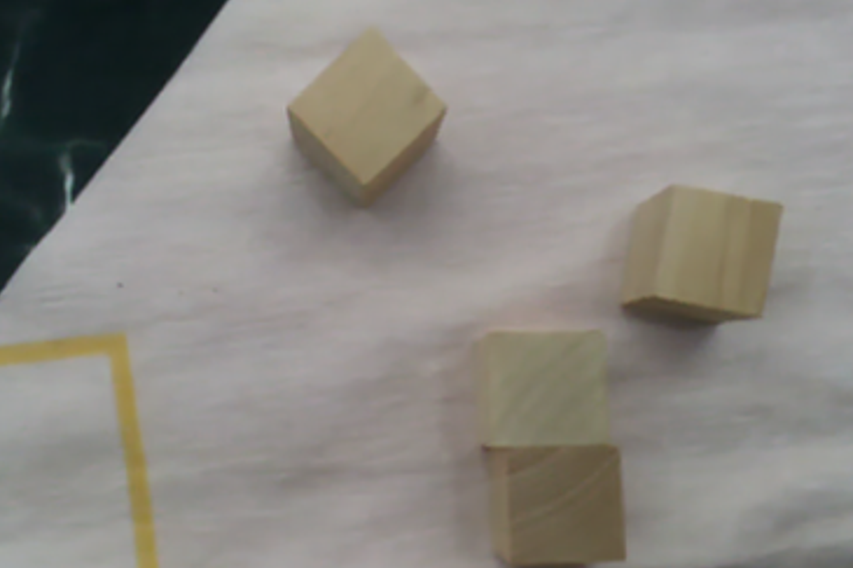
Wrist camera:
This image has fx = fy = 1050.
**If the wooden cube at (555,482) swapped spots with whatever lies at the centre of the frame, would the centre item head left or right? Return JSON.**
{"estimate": "right"}

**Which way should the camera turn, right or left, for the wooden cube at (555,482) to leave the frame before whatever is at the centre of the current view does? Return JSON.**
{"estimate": "left"}

